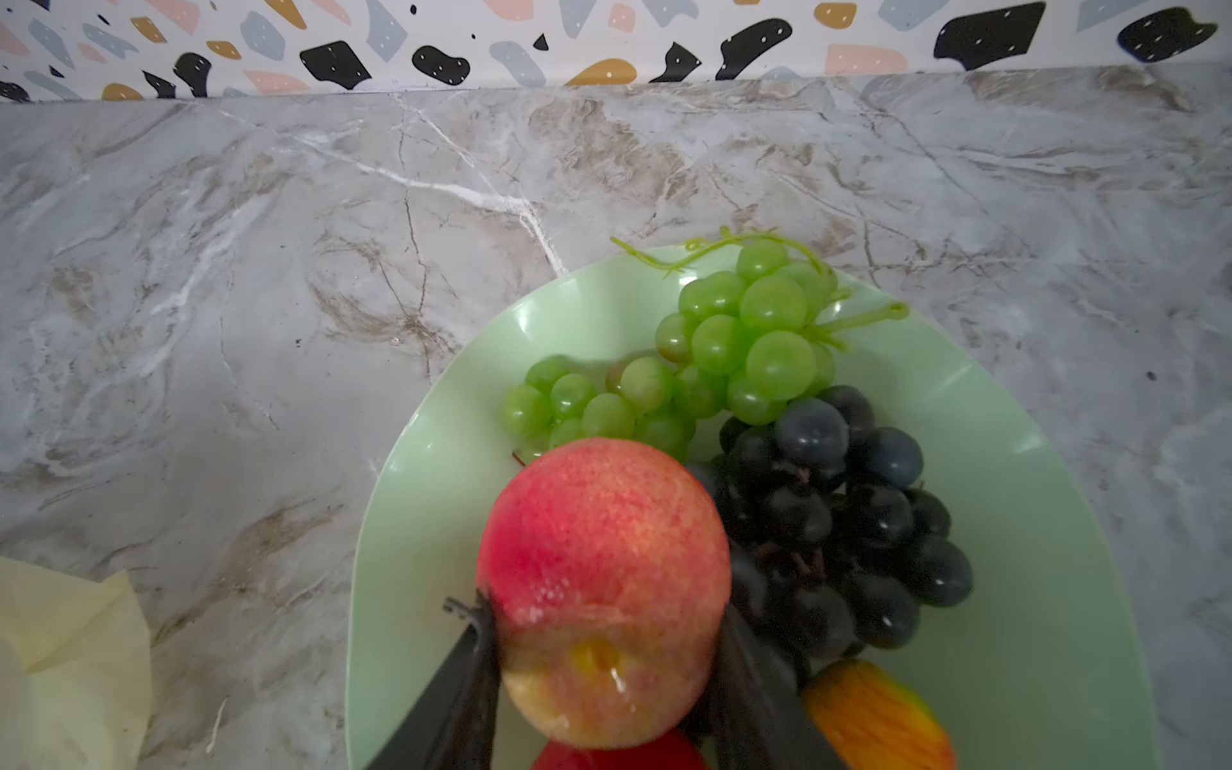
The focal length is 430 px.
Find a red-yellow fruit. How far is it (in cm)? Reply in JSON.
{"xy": [605, 568], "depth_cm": 7.9}
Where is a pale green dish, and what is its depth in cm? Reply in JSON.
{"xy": [1024, 664], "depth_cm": 12.2}
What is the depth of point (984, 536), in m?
0.138
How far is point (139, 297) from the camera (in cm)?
29.7
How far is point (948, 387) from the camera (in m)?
0.142
